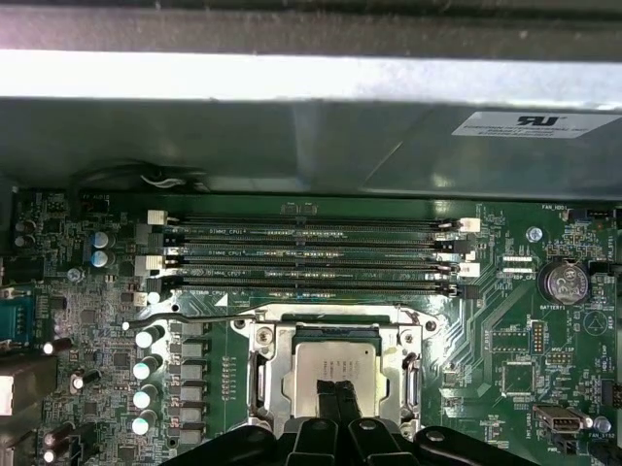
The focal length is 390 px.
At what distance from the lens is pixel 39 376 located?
0.574 feet

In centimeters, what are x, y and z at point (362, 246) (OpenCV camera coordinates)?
(2.5, 0.4, 19.0)

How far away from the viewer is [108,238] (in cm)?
18.4

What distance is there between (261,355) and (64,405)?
0.331 ft

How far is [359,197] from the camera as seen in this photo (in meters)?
0.19

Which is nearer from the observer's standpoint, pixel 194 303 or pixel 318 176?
pixel 318 176

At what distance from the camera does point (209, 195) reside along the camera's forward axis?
0.19 m

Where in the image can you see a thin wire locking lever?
[194, 319]

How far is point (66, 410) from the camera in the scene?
0.614 feet

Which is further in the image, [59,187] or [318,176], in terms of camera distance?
[59,187]

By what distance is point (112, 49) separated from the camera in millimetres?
42

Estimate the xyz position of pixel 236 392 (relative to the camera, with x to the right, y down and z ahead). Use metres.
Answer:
(-0.037, 0.076, 0.188)

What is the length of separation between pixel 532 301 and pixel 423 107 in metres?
0.18

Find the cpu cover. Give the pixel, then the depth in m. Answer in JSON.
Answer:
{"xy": [263, 373], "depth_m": 0.183}

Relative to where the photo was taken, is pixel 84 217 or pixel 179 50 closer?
pixel 179 50

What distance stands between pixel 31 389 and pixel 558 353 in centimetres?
25.1

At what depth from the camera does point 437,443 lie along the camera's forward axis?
10.4 centimetres

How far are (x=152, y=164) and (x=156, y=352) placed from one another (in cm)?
9.3

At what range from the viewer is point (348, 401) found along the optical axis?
0.14 m
